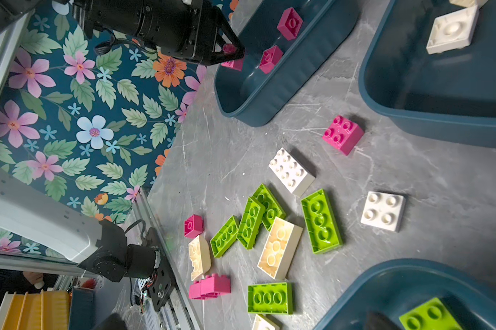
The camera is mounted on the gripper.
1. Does moving the square green brick at [430, 325] a short way to the right in the image take it farther from the pink brick at [344, 133]?
yes
2. Pushing the square green brick at [430, 325] away from the pink brick at [344, 133]: left or right, camera view?
right
3. Would the pink brick at [344, 133] need a longer hook than the square green brick at [430, 325] to pull it in to the camera?
yes
4. A scan reads the image's pixels row by row starting from the top. Which does it reach first, the square green brick at [430, 325] or the pink brick at [344, 133]?
the pink brick
